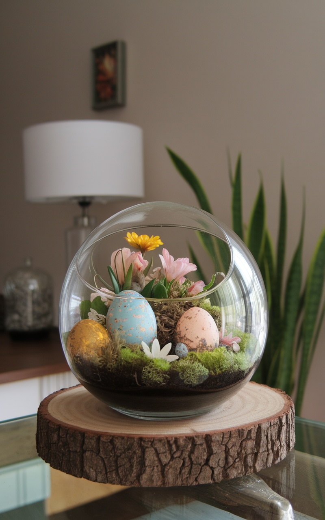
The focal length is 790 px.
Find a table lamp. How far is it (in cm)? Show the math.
Pixel: (82, 168)
Edge pixels: (25, 177), (142, 157)
Size in pixels = sqrt((142 - 25)^2 + (177 - 157)^2) = 119 px
True size: about 31.2 cm
Depth = focal length * true size / size in pixels = 790 * 31.2 / 119 = 207.1 cm
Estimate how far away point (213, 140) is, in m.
2.115
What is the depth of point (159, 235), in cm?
103.6
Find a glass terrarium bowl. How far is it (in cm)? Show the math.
Pixel: (163, 312)
Edge pixels: (156, 203), (170, 419)
Size in pixels = sqrt((170 - 156)^2 + (419 - 203)^2) = 216 px
True size: about 26.7 cm
Depth = focal length * true size / size in pixels = 790 * 26.7 / 216 = 97.7 cm
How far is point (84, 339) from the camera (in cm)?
96.4
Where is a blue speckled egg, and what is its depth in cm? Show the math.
Pixel: (132, 318)
Edge pixels: (116, 295), (150, 345)
Size in pixels = sqrt((150 - 116)^2 + (345 - 295)^2) = 60 px
True size: about 7.1 cm
Depth = focal length * true size / size in pixels = 790 * 7.1 / 60 = 93.5 cm
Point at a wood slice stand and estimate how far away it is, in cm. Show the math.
Pixel: (165, 442)
Edge pixels: (36, 442), (294, 436)
Size in pixels = sqrt((294 - 36)^2 + (442 - 436)^2) = 258 px
True size: about 31.8 cm
Depth = focal length * true size / size in pixels = 790 * 31.8 / 258 = 97.4 cm
